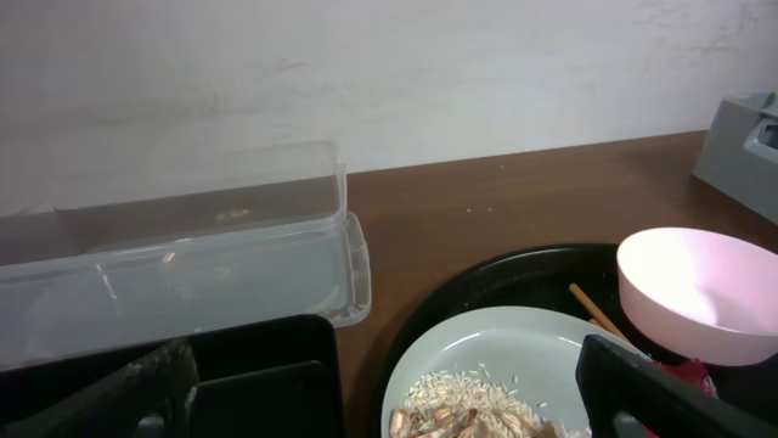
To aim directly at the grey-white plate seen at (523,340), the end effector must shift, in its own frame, down.
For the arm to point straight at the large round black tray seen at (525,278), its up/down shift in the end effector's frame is 138mm down.
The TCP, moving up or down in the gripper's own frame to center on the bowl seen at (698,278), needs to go 120mm down.
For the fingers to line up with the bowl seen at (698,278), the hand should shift 263mm to the right.
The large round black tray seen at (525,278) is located 300mm from the end effector's fingertips.
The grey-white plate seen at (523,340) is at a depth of 299mm.
